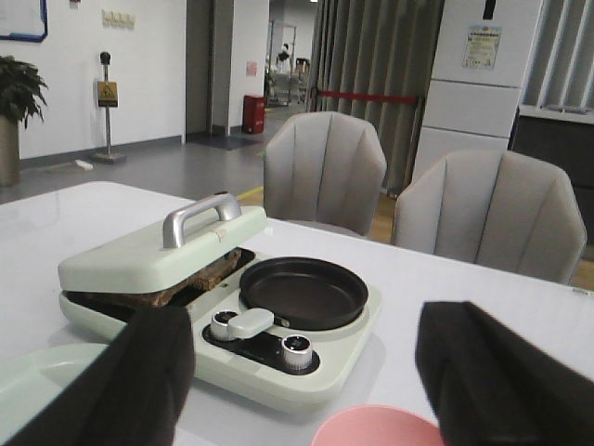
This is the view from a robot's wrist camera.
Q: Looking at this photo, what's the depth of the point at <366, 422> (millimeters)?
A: about 406 mm
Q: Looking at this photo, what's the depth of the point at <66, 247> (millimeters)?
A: about 804 mm
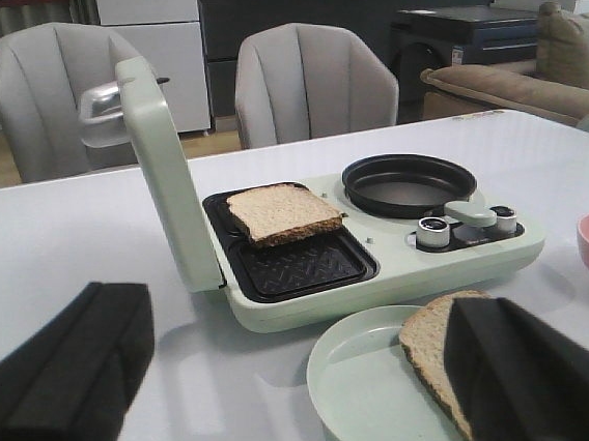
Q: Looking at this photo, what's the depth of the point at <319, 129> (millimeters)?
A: about 1504 mm
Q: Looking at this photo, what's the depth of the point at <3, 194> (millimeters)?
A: about 823 mm
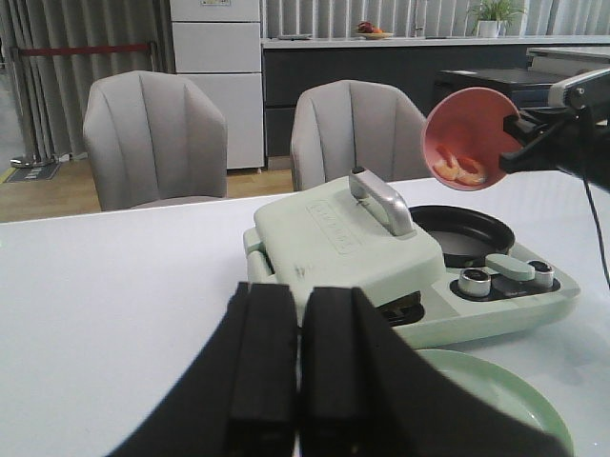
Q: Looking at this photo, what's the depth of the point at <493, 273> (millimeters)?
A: about 565 mm
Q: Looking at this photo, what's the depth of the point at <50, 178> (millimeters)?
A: about 3488 mm
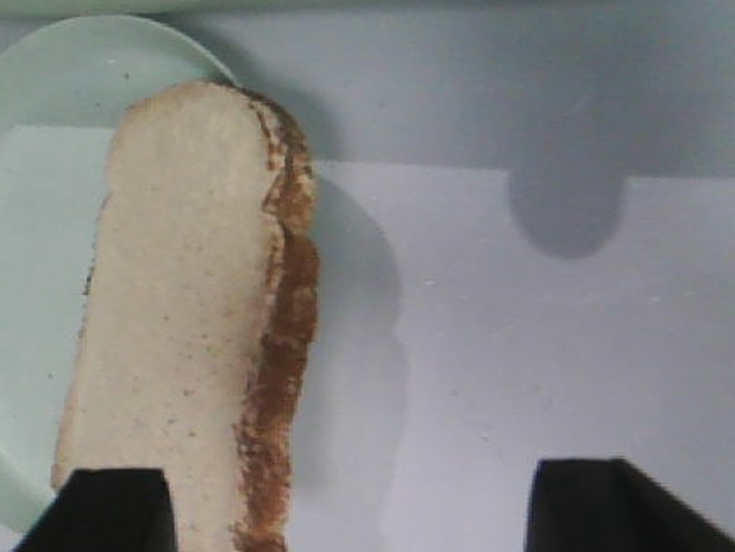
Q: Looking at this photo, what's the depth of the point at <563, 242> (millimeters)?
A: about 241 mm
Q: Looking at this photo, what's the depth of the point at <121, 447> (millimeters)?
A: about 249 mm
